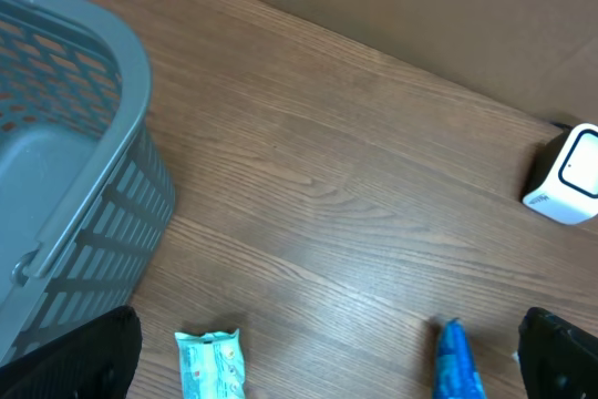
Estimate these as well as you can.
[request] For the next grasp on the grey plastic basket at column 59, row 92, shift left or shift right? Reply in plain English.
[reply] For alignment with the grey plastic basket at column 59, row 92, the direction of travel is left.
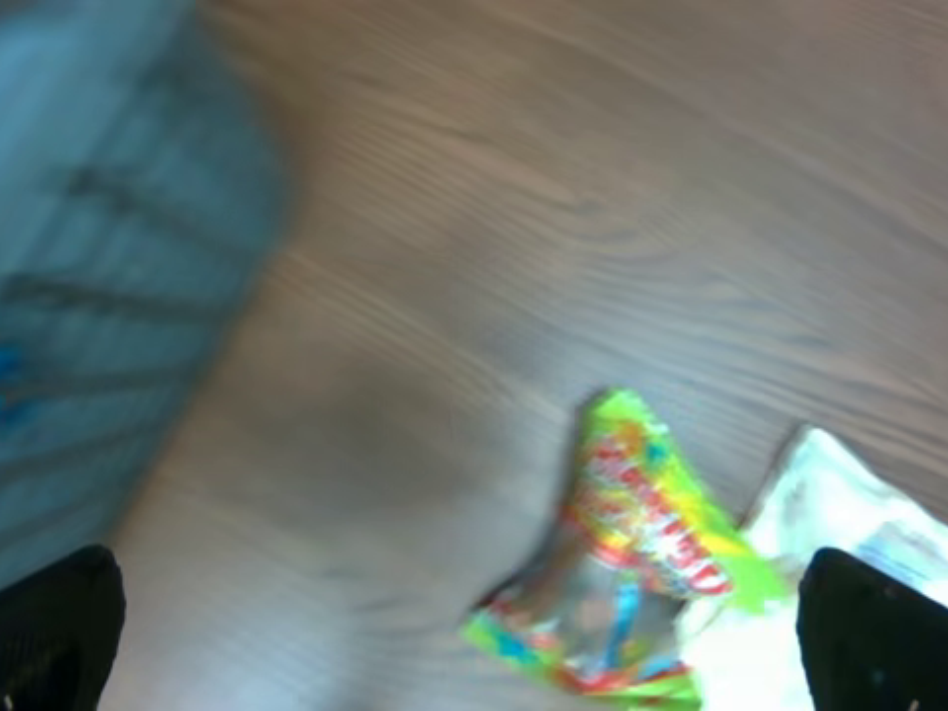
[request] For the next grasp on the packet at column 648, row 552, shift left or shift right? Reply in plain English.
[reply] For alignment with the packet at column 648, row 552, the direction of travel is right.
